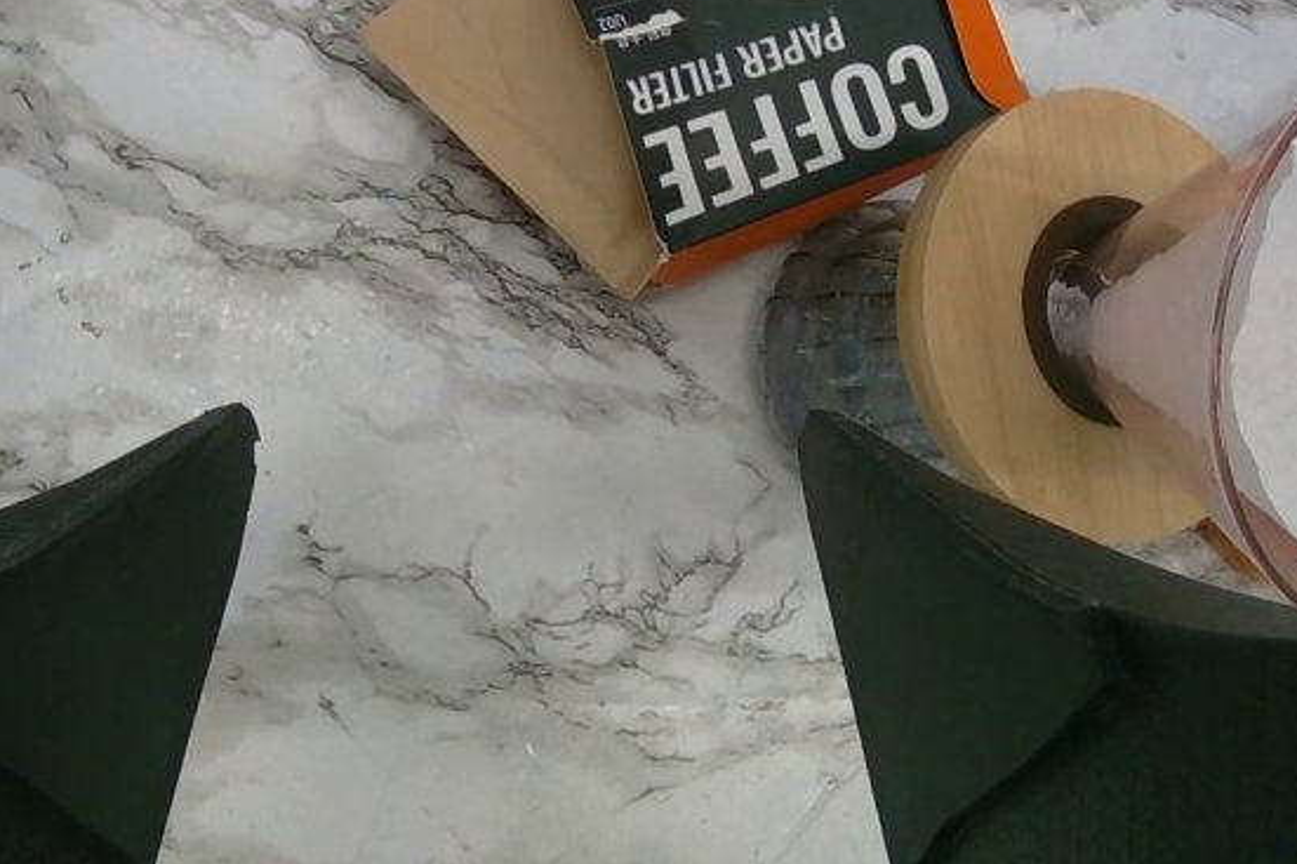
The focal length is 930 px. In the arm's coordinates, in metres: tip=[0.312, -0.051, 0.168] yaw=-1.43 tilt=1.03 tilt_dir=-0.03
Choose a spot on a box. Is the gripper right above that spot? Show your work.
Box: at (796, 90)
Going straight down, the gripper lands at: (415, 435)
Error right in the image ≈ 0.108 m
Error up in the image ≈ 0.104 m
Image right, in the arm's axes = (cos(yaw), sin(yaw)) = (cos(-1.43), sin(-1.43)) = (0.140, -0.990)
Image up, in the arm's axes = (-sin(yaw), cos(yaw)) = (0.990, 0.140)
Move = error right × image right + error up × image up = 0.108 × (0.140, -0.990) + 0.104 × (0.990, 0.140) = (0.118, -0.092) m
Goal = tip + move = (0.312, -0.051) + (0.118, -0.092) = (0.430, -0.143) m
Distance to move = √(0.118² + (-0.092)²) = 0.150 m
Lined up (within 0.02 m)? 0.150 ≥ 0.02, so no
